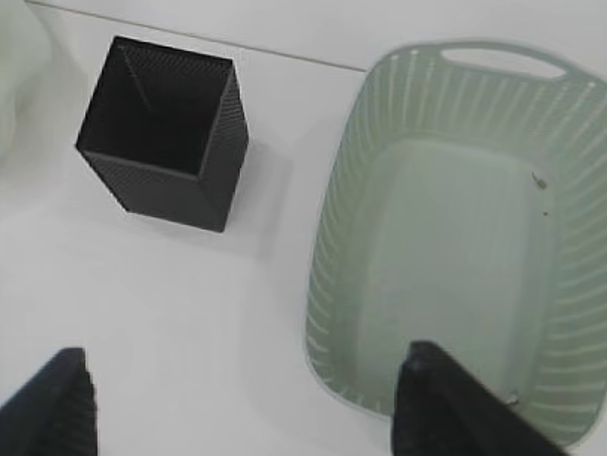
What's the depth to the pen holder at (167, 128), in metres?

0.507m.

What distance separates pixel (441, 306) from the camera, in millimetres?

467mm.

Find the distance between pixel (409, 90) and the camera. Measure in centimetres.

45.7cm.

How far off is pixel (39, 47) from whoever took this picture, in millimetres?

497mm.

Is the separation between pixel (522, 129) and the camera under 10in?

No.

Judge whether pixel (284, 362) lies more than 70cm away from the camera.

No.

